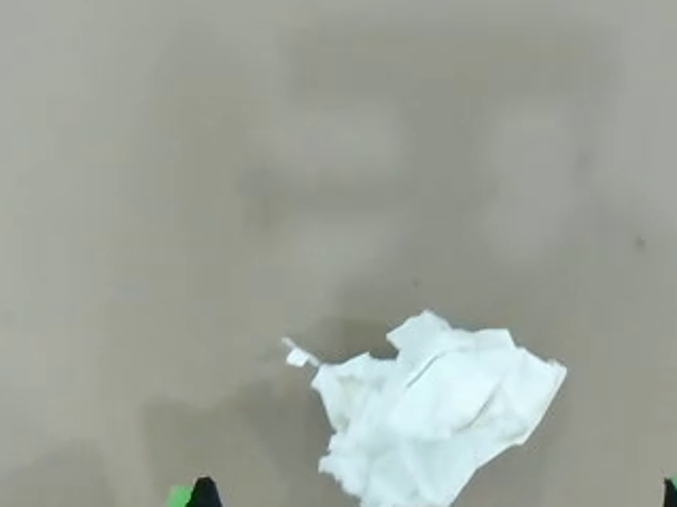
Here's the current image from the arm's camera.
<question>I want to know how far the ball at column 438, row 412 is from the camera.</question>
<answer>Roughly 16.0 centimeters.</answer>
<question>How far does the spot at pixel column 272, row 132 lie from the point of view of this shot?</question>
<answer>Maybe 18.7 centimeters.</answer>
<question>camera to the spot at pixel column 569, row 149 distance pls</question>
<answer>Somewhere near 18.0 centimeters.</answer>
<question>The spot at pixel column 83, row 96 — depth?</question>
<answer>About 19.1 centimeters.</answer>
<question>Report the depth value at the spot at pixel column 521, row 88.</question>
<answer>The spot at pixel column 521, row 88 sits about 18.0 centimeters away.</answer>
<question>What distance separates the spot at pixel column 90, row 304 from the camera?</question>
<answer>Close to 19.7 centimeters.</answer>
